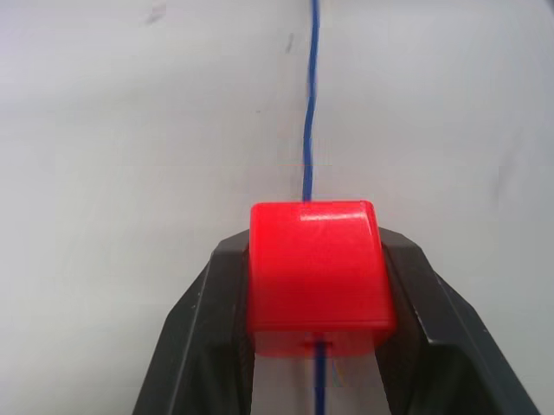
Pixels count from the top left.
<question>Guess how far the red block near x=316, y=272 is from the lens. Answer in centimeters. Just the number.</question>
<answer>7.0</answer>
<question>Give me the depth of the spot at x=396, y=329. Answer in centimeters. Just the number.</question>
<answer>6.6</answer>
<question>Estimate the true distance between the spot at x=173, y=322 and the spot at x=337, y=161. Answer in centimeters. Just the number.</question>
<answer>7.2</answer>
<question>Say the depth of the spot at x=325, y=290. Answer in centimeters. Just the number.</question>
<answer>6.8</answer>
